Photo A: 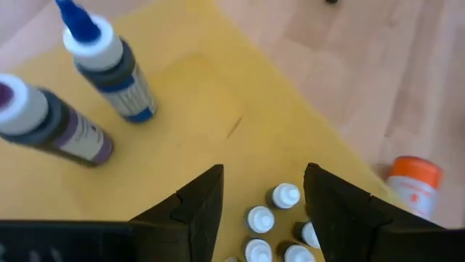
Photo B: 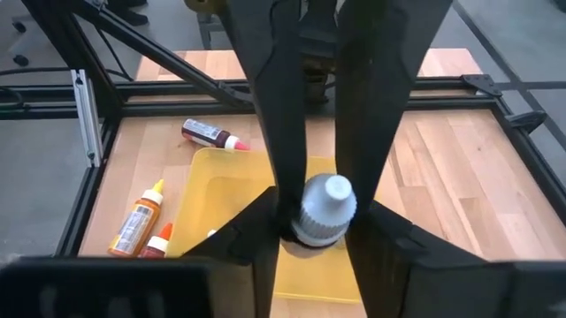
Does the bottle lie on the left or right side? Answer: left
